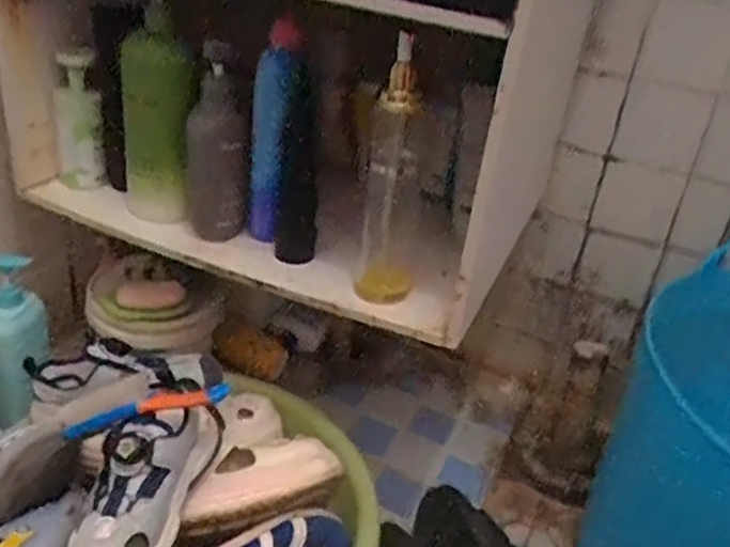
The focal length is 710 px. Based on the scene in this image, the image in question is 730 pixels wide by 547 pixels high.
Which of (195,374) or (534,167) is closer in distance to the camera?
(195,374)

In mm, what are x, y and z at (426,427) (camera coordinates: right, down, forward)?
(97, 242, 1109)

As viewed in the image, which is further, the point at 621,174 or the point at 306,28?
the point at 621,174

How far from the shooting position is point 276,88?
2.377 ft

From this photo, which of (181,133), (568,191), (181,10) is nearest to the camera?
(181,10)

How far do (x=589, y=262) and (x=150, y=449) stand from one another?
27.58 inches

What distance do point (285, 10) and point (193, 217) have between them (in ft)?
0.94

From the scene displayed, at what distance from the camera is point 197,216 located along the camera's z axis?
84.0cm

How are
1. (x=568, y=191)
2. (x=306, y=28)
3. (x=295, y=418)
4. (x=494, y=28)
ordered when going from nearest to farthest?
(x=494, y=28)
(x=306, y=28)
(x=295, y=418)
(x=568, y=191)

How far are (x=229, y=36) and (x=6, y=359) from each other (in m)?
0.48

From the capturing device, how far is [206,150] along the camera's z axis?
0.80 meters

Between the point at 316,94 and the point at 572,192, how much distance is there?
1.541 ft

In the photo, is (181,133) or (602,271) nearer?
(181,133)

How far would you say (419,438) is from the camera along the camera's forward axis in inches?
43.27

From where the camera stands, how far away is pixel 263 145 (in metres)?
0.77

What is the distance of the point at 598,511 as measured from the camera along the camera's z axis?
96.6 cm

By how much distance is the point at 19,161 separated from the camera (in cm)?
86.8

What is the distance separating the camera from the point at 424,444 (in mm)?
1098

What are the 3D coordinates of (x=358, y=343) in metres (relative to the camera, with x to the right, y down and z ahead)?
(-0.010, 0.112, 1.138)

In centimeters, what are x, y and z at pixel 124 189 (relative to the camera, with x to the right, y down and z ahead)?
(-29.6, -10.3, 87.1)

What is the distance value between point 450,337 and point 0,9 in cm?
61.1

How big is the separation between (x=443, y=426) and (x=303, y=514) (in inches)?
17.79

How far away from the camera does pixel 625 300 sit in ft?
3.55
